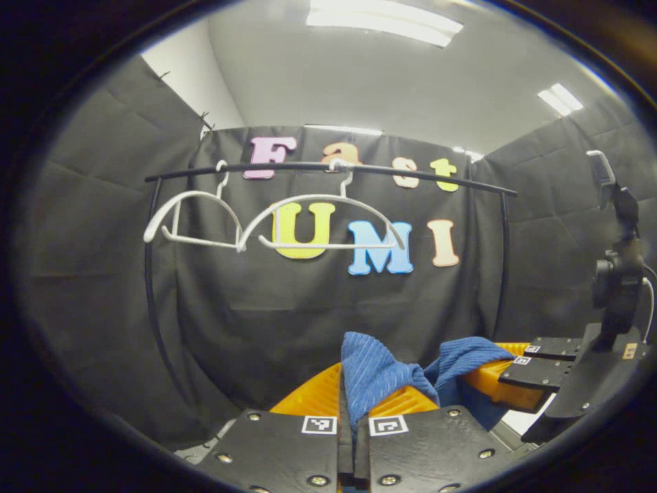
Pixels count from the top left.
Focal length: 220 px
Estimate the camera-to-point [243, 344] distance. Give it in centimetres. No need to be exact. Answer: roughly 91 cm
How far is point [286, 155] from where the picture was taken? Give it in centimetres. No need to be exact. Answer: roughly 121 cm
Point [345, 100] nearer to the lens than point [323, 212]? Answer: nope
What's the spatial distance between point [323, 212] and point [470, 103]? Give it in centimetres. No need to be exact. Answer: roughly 238 cm
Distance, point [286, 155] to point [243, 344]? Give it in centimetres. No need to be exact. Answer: roughly 120 cm
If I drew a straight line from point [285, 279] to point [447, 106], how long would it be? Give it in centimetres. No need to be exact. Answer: roughly 273 cm
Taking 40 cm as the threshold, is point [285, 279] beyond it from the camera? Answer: yep
